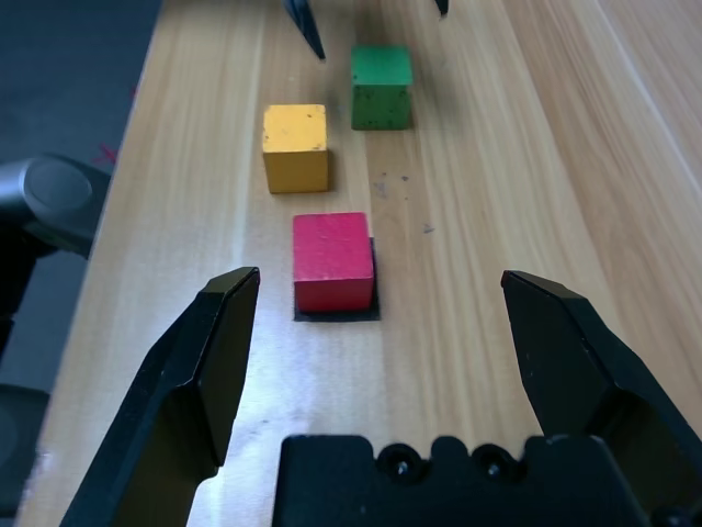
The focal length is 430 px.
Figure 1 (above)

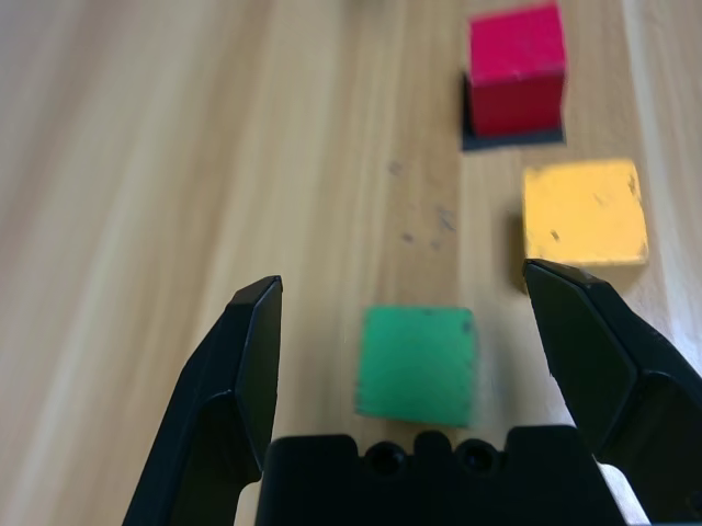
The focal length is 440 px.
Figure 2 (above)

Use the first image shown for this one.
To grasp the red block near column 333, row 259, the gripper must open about 4.0cm.
